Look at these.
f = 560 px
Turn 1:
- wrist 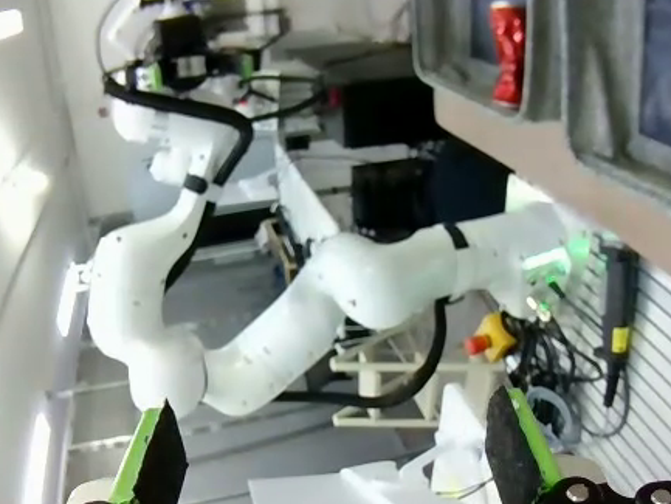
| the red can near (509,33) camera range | 0.622 m. |
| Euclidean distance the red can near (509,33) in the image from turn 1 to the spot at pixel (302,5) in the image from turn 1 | 4.729 m. |
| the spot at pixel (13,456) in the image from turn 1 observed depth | 2.596 m. |
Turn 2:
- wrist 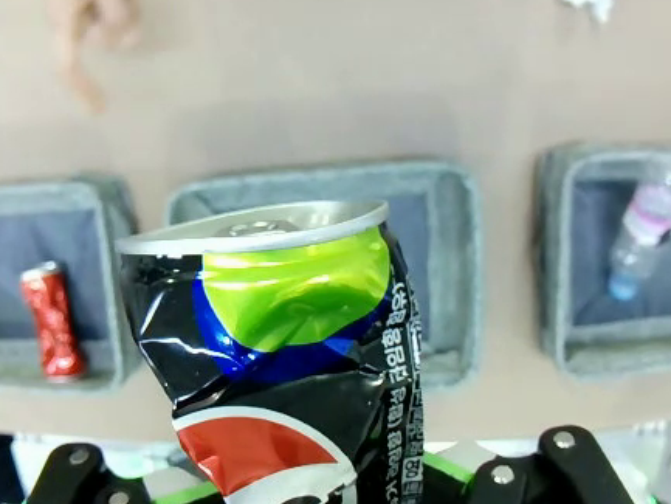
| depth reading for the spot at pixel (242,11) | 0.545 m. |
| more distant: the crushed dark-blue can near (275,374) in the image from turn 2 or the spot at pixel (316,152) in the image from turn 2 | The spot at pixel (316,152) in the image from turn 2. |
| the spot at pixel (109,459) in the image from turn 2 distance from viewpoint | 0.805 m. |
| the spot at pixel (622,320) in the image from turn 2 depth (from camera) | 0.591 m. |
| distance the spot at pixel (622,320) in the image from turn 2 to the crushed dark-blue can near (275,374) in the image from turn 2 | 0.605 m. |
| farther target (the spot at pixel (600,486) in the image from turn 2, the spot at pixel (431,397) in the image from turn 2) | The spot at pixel (431,397) in the image from turn 2. |
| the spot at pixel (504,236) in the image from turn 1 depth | 0.878 m. |
